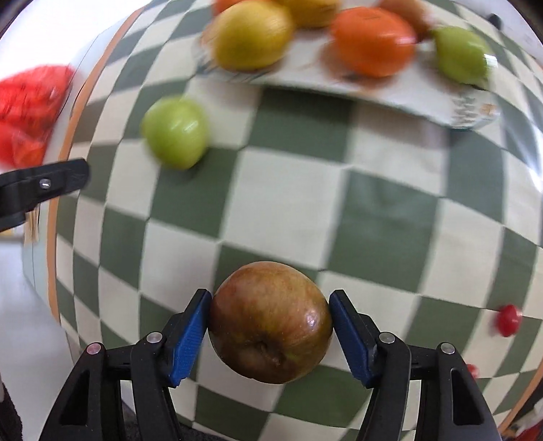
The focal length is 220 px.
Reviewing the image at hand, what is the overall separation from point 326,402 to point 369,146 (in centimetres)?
20.9

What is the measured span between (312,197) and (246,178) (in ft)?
0.161

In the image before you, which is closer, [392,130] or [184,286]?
[392,130]

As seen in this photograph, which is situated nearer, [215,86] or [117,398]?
[117,398]

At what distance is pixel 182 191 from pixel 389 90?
183 millimetres

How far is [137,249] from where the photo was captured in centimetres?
18.0

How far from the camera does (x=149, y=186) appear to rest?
17.8 centimetres

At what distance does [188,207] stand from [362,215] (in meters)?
0.130

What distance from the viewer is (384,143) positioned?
13.8 cm

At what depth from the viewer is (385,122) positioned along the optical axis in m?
0.138

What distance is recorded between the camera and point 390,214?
13.7 centimetres

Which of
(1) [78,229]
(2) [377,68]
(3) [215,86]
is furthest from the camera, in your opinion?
(1) [78,229]

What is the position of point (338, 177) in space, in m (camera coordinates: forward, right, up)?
(0.145, 0.045, 0.030)

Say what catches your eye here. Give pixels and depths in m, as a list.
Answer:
- brown-red apple (270,323): 0.082 m

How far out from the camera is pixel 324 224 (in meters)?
0.146

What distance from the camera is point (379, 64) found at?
4.51 inches

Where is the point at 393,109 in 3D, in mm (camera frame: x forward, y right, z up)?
(136, 92, 86)

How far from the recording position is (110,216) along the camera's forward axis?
0.190 meters
